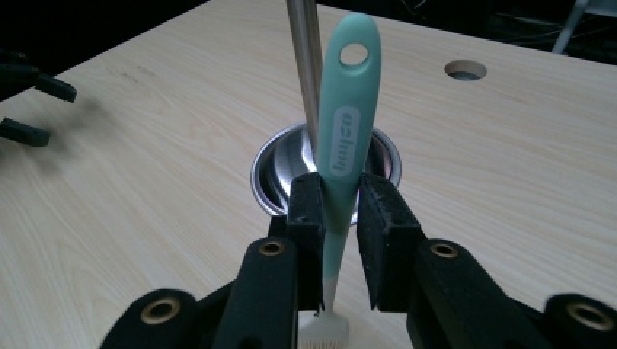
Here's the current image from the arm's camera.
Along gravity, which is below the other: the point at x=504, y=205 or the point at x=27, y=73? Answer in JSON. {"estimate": "point at x=504, y=205"}
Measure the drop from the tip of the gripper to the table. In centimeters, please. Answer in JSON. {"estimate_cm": 14.6}
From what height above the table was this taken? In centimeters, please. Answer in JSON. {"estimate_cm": 23.9}
